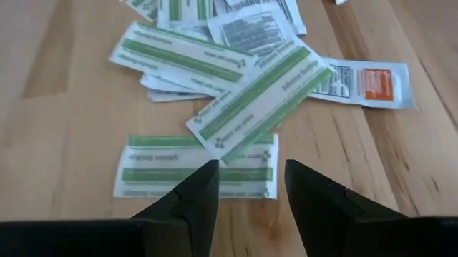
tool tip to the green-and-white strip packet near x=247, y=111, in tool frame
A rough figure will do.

0 cm to the left / 2 cm up / 3 cm forward

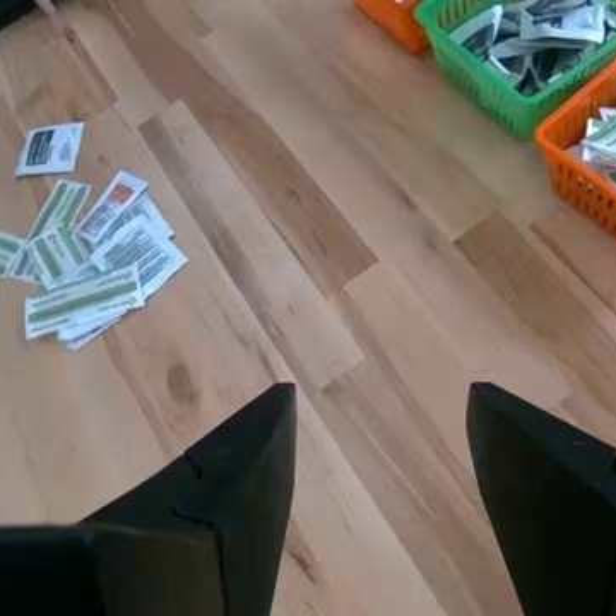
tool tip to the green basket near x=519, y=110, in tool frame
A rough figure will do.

10 cm to the right / 5 cm up / 26 cm forward

